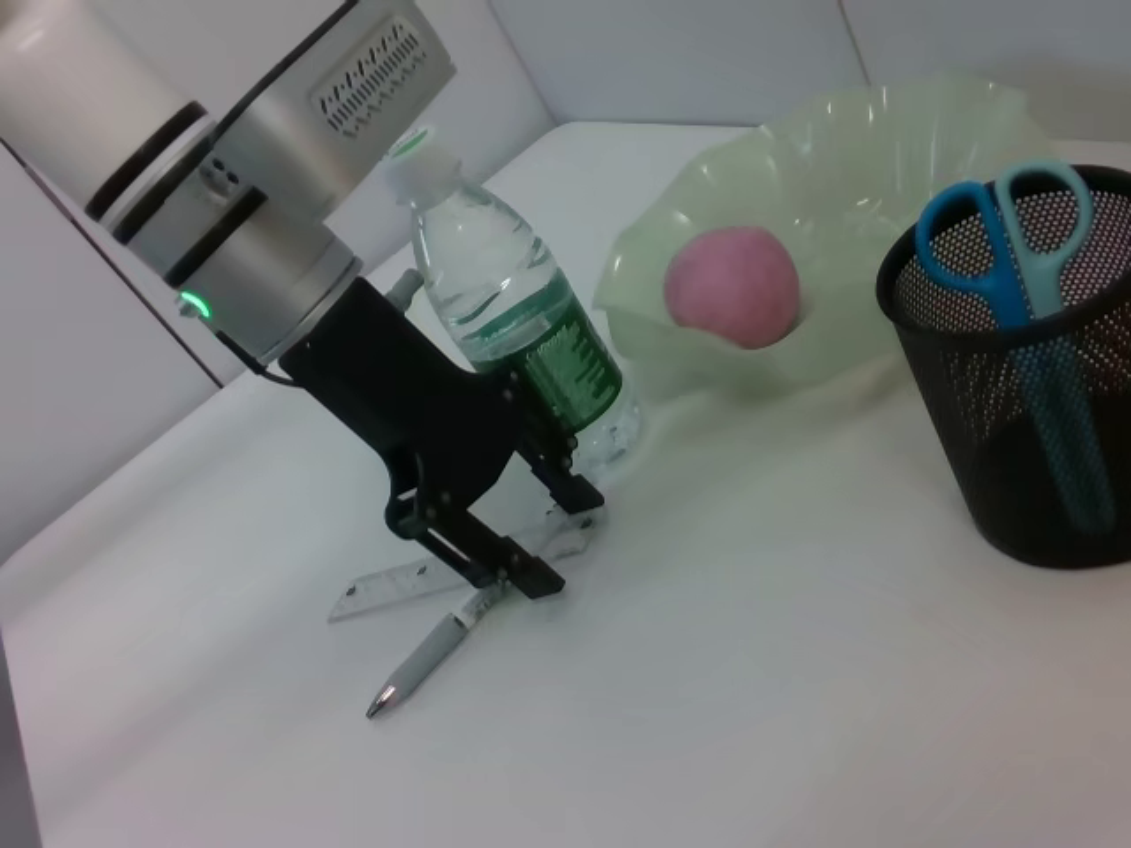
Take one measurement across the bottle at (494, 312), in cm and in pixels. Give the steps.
Real size ≈ 5.7 cm
Edges: (455, 338), (559, 269)
Apparent size = sqrt((559 - 455)^2 + (338 - 269)^2) = 125 px
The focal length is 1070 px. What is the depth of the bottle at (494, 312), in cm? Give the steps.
Distance from the camera = focal length * real size / apparent size = 1070 * 5.7 / 125 = 48.8 cm
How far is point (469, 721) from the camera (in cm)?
43.8
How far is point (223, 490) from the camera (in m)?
0.72
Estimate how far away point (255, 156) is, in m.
0.33
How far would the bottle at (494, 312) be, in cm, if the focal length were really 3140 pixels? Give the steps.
Distance from the camera = focal length * real size / apparent size = 3140 * 5.7 / 125 = 143.2 cm
